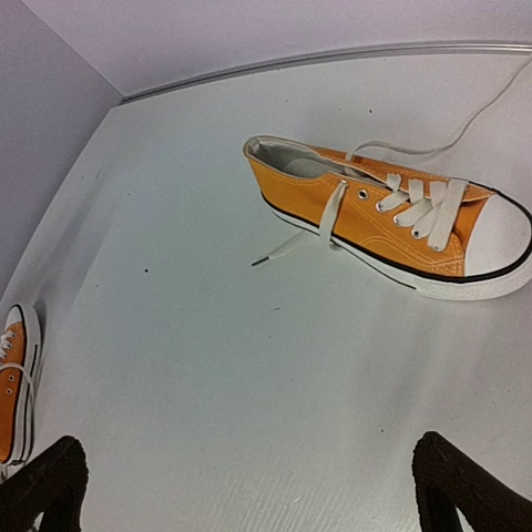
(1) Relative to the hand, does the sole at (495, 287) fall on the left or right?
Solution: Right
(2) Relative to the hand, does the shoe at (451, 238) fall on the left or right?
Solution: Right
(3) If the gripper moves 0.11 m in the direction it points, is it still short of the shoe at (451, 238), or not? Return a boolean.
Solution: True
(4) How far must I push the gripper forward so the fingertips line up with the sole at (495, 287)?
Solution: 4.7 in
